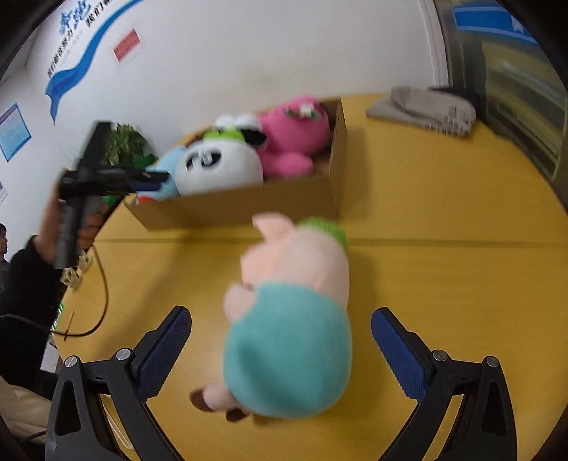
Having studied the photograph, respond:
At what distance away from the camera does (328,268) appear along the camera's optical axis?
17.4 cm

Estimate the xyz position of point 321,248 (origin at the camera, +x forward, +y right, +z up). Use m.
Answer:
(0.185, 0.034, -0.004)

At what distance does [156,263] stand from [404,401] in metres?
0.466

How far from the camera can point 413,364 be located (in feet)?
0.222

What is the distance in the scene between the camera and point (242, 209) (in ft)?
1.134

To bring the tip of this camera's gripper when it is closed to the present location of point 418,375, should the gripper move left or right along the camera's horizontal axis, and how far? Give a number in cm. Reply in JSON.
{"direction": "right", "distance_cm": 5.2}

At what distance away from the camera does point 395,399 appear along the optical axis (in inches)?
6.09

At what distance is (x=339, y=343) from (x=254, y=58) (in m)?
1.118

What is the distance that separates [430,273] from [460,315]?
68 millimetres

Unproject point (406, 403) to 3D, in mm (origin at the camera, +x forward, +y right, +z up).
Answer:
(147, 123, -158)

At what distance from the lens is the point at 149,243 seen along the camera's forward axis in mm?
451

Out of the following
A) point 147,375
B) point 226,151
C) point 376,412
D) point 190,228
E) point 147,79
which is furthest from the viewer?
point 147,79

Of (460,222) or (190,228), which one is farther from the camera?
(190,228)

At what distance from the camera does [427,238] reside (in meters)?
0.258

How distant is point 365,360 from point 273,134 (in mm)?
409

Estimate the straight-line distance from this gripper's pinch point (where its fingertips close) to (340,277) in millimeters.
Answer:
70

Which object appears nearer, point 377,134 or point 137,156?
point 377,134

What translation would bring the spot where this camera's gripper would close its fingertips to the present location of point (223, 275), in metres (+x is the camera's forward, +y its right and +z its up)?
(0.194, -0.091, -0.011)

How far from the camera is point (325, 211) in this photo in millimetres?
317

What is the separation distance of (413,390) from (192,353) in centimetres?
27.2

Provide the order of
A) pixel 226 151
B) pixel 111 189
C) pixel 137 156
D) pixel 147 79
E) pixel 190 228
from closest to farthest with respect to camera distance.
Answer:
pixel 111 189, pixel 226 151, pixel 190 228, pixel 147 79, pixel 137 156

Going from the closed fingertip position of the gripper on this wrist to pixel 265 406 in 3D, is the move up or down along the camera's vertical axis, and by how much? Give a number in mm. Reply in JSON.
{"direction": "down", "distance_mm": 72}

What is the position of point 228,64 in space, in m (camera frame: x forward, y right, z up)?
(0.772, -0.260, 0.866)

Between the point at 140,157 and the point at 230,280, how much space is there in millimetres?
1400

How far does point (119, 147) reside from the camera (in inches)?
39.87

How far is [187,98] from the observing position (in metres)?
0.940
